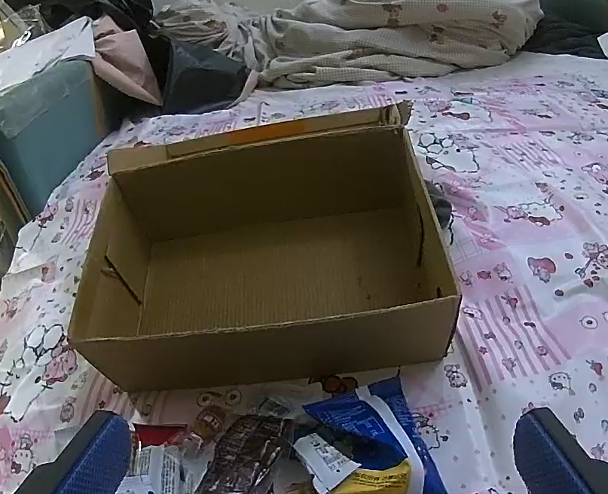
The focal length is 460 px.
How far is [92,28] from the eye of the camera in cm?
101.4

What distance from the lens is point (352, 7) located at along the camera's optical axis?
1062 mm

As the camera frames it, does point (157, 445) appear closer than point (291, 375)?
Yes

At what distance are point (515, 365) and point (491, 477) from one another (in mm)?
99

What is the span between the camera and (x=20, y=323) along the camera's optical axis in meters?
0.478

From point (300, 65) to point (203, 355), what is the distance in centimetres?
94.1

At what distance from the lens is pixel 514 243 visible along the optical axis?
43.7cm

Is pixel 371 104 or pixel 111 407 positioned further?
pixel 371 104

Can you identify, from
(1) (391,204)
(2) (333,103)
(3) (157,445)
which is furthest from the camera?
(2) (333,103)

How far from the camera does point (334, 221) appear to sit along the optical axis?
1.549 ft

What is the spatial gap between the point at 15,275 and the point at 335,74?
81.1 cm

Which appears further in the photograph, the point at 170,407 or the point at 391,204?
the point at 391,204

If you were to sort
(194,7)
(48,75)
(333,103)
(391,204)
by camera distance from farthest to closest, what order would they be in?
(194,7)
(333,103)
(48,75)
(391,204)

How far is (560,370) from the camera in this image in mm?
305

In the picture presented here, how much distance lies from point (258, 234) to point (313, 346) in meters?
0.184

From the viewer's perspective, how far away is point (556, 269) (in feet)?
1.299

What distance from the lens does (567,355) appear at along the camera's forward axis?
0.315 m

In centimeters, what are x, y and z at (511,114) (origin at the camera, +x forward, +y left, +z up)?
(73.4, -36.0, 23.9)

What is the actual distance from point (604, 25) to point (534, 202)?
3.309 ft

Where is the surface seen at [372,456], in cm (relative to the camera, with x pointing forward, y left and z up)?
(26.1, -4.1, -12.8)

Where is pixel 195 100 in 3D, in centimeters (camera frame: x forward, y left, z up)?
(104.9, 25.8, 35.0)

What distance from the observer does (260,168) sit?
42.7 cm

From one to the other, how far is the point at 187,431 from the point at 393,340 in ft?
0.549
